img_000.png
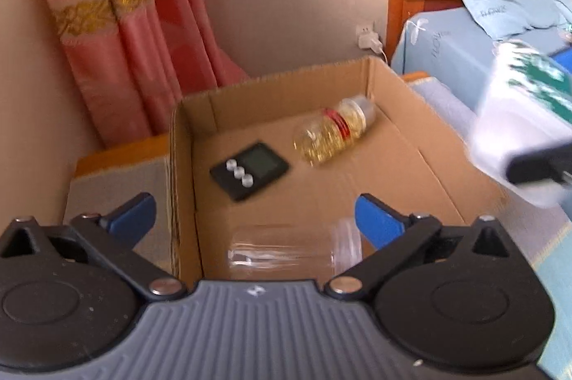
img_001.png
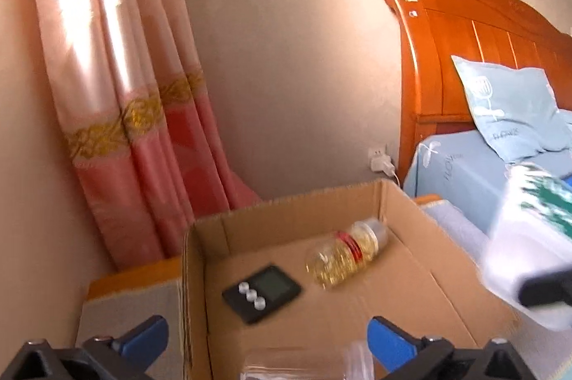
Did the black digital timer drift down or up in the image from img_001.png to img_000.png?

Up.

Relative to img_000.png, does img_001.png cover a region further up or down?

Up.

